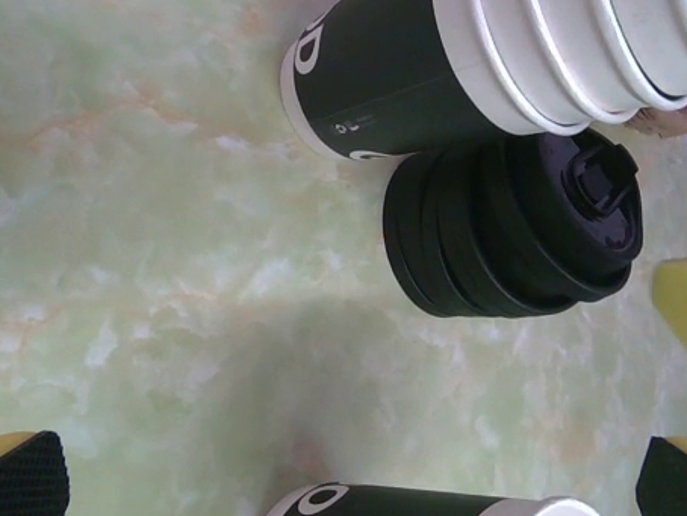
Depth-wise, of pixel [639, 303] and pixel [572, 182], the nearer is pixel [572, 182].
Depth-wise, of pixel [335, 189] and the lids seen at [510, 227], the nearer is the lids seen at [510, 227].
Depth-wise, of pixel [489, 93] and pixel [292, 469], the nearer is pixel [489, 93].
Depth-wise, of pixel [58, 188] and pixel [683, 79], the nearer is pixel [683, 79].
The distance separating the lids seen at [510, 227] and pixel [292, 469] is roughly 13.1 cm.
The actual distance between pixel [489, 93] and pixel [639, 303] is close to 37.9 cm.
